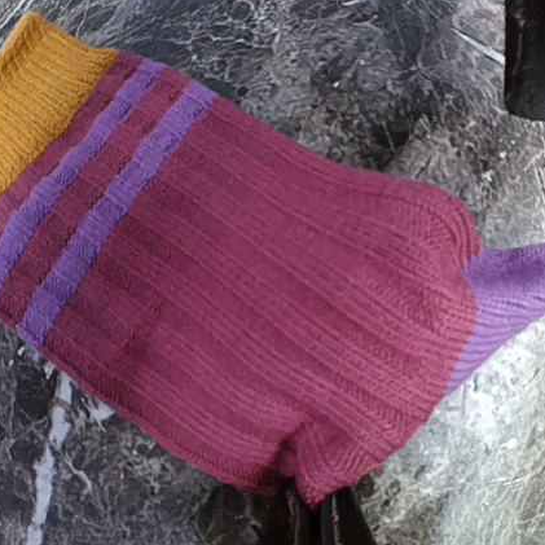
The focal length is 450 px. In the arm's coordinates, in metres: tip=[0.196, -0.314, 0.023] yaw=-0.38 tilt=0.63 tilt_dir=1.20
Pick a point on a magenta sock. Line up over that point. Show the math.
Magenta sock: at (238, 295)
Going straight down, the gripper lands at: (314, 472)
Error right in the picture: about -0.016 m
Error up in the picture: about 0.044 m
Picture right, in the arm's axes = (cos(yaw), sin(yaw)) = (cos(-0.38), sin(-0.38)) = (0.929, -0.371)
Picture up, in the arm's axes = (-sin(yaw), cos(yaw)) = (0.371, 0.929)
Move = error right * picture right + error up * picture up = -0.016 * (0.929, -0.371) + 0.044 * (0.371, 0.929) = (0.001, 0.047) m
Goal = tip + move = (0.196, -0.314) + (0.001, 0.047) = (0.197, -0.267) m
Distance to move = sqrt(0.001^2 + 0.047^2) = 0.047 m
Lined up already (within 0.02 m)? 0.047 >= 0.02, so no
